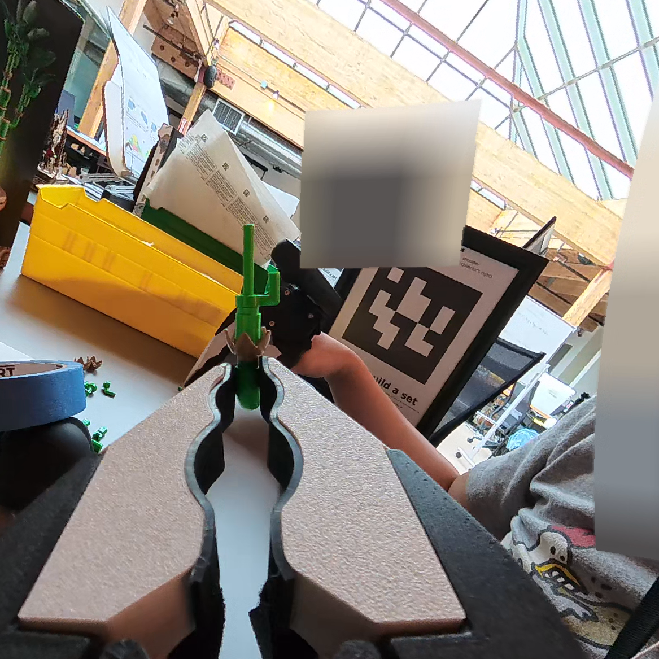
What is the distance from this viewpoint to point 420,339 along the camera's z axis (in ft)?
2.380

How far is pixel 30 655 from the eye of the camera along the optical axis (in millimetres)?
47

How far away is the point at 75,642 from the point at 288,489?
0.139ft

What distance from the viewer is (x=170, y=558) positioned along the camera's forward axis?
64 mm

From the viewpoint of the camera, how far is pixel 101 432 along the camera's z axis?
11.83 inches

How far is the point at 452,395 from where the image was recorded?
27.82 inches

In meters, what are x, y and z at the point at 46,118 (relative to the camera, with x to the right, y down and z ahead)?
(-0.290, -0.209, 0.462)

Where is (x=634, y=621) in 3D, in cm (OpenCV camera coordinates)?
(15.9, 15.8, 24.8)

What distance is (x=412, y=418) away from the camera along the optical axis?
72.5cm

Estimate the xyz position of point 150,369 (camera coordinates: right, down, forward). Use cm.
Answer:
(-19.5, 4.6, 46.5)

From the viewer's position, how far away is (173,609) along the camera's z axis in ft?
0.195

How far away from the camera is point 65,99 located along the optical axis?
197.54 inches

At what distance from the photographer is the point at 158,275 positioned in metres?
0.537

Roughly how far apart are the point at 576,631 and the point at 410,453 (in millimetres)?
280
